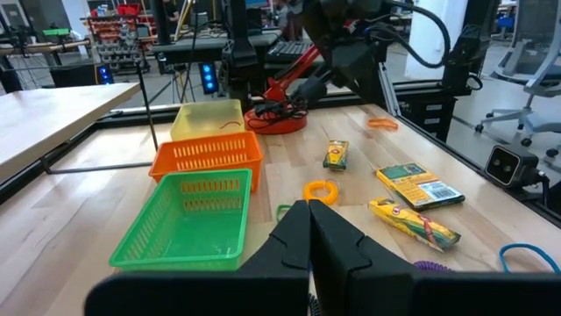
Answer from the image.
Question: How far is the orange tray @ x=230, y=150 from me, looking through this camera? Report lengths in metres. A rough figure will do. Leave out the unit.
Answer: 0.48

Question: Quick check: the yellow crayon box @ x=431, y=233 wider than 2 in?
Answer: Nope

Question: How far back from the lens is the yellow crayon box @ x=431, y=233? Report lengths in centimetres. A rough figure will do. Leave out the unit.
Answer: 29

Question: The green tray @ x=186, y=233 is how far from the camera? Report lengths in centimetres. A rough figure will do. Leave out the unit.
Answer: 35

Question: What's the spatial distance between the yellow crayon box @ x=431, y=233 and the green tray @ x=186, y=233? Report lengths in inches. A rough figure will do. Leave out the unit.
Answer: 11

